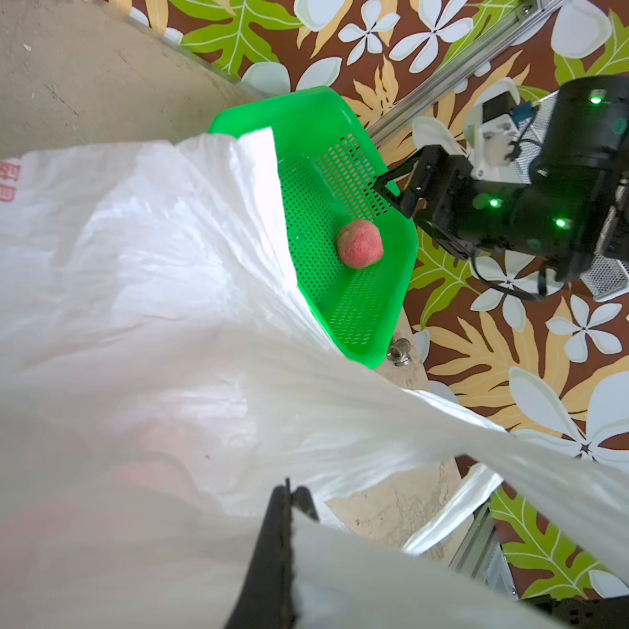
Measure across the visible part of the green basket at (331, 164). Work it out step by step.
Physical size ≈ 26.9 cm
Edge pixels: (270, 99), (397, 323)
Size in the image = √((397 - 270)² + (323 - 99)²) = 257 px
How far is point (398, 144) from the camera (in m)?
0.774
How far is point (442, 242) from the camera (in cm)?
37.7
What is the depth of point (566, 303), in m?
0.577
